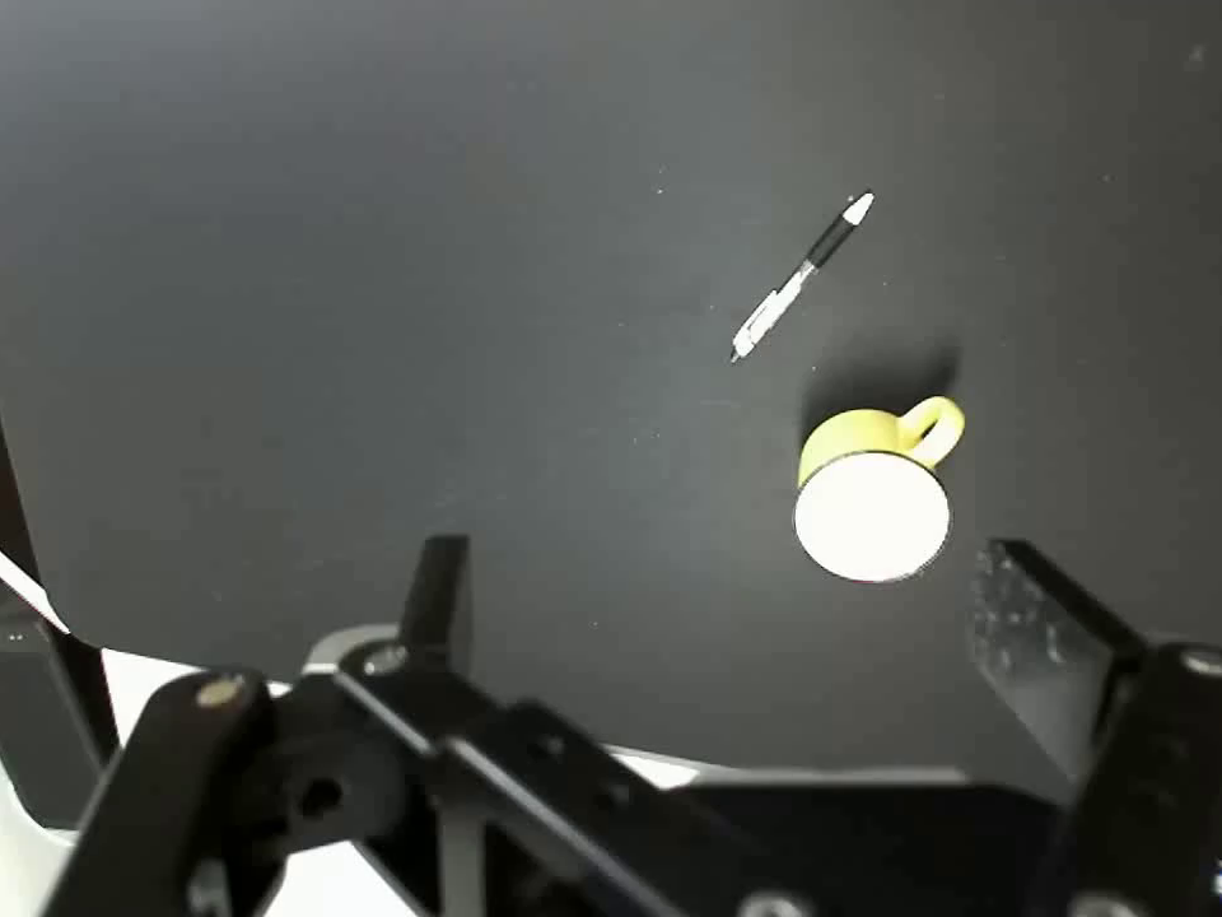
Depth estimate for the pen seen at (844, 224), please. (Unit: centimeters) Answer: I'd estimate 60.1 centimeters.
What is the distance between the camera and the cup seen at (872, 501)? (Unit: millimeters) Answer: Depth: 579 millimeters.
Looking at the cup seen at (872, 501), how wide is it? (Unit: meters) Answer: Approximately 0.088 meters.
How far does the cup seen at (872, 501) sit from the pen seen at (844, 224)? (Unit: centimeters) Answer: About 17.9 centimeters.
